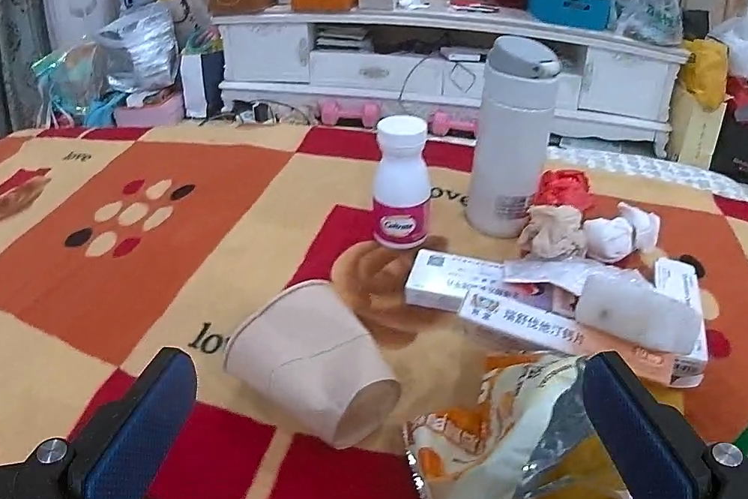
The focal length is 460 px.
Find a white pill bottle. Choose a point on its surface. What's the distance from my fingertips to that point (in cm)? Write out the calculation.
Where the fingertips would meet: pixel (388, 350), depth ≈ 13.1 cm
White pill bottle: pixel (402, 182), depth ≈ 37.1 cm
Forward = object depth − fingertip depth = 37.1 − 13.1 = 24.0 cm
Right of the fingertips ≈ 1.0 cm
Down from the fingertips ≈ -7.3 cm
Distance = √(forward² + right² + down²) = √(24.0² + 1.0² + (-7.3)²) = 25.1 cm
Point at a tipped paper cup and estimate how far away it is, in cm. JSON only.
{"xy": [314, 363], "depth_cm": 23.9}
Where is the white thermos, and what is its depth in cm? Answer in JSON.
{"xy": [509, 137], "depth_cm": 36.5}
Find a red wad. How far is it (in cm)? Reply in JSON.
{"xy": [565, 188], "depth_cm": 41.3}
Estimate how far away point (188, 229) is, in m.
0.415
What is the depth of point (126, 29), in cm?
166.6
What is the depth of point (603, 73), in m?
1.581
